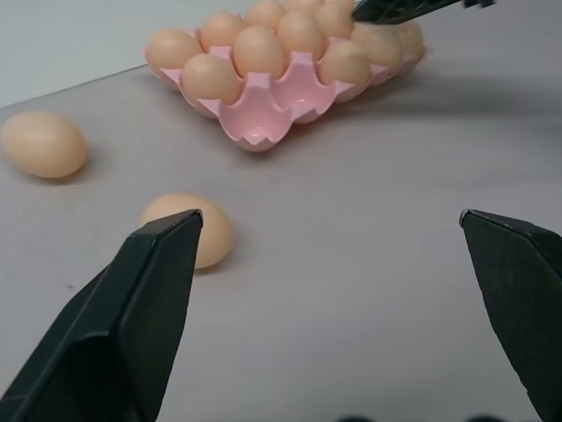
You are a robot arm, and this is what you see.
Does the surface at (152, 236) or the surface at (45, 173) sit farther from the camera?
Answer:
The surface at (45, 173).
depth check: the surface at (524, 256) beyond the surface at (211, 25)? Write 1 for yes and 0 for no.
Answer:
0
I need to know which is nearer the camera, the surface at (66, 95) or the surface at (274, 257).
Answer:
The surface at (274, 257).
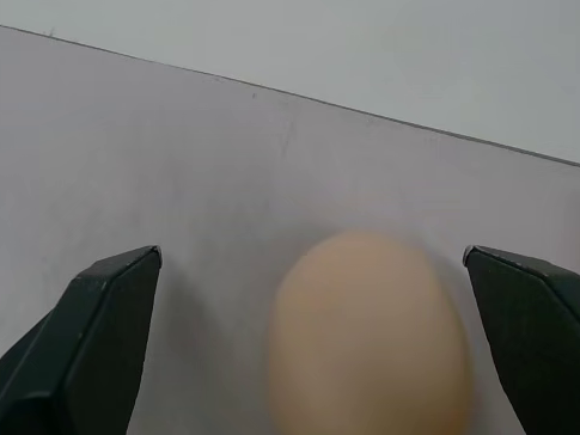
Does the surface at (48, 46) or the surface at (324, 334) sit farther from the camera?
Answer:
The surface at (48, 46).
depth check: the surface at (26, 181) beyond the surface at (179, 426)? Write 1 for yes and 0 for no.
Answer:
1
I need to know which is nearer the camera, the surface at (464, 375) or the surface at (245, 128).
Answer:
The surface at (464, 375).
